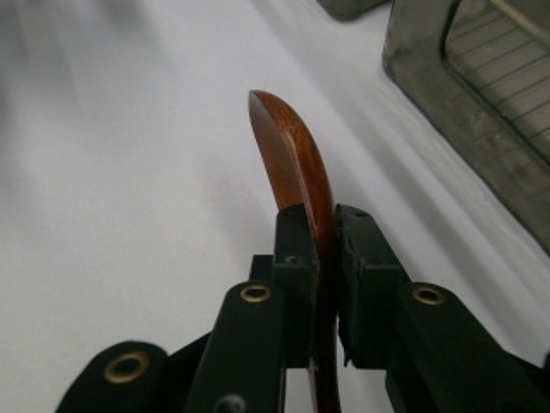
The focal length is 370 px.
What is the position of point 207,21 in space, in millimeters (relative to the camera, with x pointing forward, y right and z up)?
(202, -36, 100)

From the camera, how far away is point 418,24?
138 millimetres

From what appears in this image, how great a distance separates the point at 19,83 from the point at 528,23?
25.9 cm

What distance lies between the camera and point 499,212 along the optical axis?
0.461 ft

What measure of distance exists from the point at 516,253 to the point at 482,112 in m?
0.053

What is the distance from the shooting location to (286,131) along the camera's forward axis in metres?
0.095

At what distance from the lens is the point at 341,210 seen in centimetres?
9.8

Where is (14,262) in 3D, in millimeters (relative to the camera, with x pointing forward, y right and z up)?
(156, -108, -23)

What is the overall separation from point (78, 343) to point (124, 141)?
0.290 feet

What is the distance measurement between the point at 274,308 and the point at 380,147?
112 millimetres

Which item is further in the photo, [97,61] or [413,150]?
[97,61]

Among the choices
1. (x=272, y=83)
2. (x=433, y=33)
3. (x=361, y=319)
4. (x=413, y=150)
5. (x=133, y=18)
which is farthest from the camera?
(x=133, y=18)

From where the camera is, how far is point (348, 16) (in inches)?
7.38

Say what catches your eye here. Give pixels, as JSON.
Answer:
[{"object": "wooden spoon", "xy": [291, 162]}]

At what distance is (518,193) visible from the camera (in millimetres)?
130

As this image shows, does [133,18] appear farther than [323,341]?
Yes

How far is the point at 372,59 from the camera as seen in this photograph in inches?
7.02

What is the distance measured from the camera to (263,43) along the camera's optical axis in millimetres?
191
